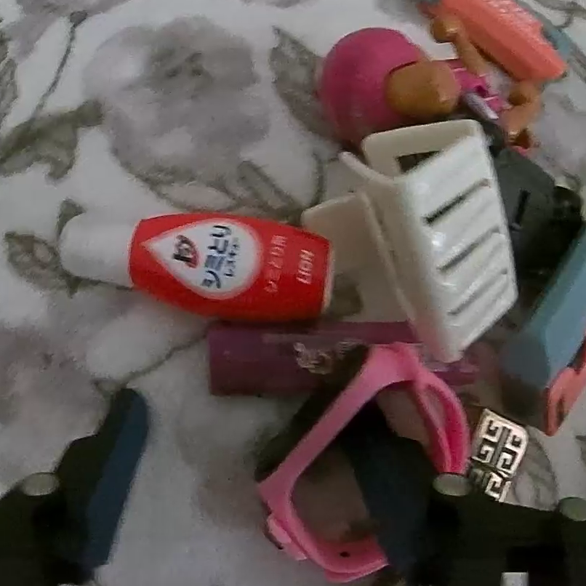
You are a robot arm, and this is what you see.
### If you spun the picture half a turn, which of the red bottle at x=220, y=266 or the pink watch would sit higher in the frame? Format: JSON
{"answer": "the pink watch"}

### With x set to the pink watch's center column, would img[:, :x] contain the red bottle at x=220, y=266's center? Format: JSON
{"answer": "yes"}

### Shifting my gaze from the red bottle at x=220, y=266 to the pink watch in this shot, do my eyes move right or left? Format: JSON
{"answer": "right"}

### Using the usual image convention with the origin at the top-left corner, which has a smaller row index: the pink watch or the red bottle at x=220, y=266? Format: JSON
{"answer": "the red bottle"}

